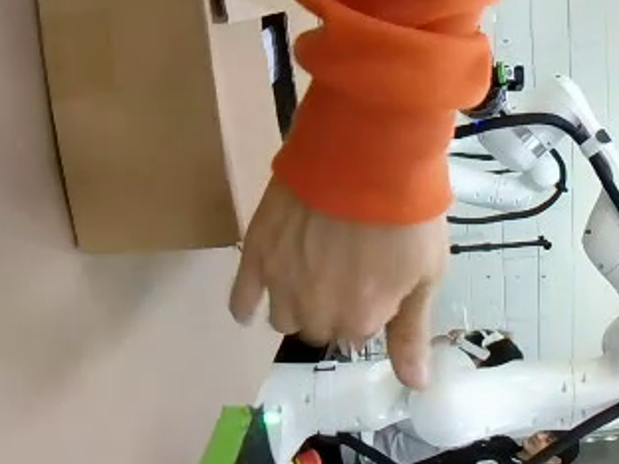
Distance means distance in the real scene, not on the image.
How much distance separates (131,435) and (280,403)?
1.960 ft

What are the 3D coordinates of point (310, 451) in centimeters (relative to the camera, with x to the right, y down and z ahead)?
(-0.5, 38.9, 124.2)

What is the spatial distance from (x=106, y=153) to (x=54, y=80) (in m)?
0.052

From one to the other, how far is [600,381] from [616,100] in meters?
2.560

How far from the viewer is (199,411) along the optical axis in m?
0.610

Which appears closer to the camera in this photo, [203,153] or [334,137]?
[334,137]

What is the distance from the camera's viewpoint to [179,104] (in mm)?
375

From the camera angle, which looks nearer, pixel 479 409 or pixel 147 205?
pixel 147 205

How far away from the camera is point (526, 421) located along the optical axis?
3.323 ft

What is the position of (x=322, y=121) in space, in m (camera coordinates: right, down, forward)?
(0.005, -0.046, 0.297)

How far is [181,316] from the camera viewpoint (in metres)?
0.588

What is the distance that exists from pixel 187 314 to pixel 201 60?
0.943 feet

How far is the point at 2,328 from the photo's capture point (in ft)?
1.123

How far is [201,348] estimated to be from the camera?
2.065ft

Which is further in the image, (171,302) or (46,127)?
(171,302)

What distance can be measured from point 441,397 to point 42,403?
2.399ft

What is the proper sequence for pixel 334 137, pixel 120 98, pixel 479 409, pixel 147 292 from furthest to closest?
pixel 479 409 → pixel 147 292 → pixel 120 98 → pixel 334 137

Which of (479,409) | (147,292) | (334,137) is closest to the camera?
(334,137)

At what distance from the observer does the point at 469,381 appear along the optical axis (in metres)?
1.014

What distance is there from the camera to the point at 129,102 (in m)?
0.381

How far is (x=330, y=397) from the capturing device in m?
1.051

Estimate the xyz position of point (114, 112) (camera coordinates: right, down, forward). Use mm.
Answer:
(-109, -64, 385)
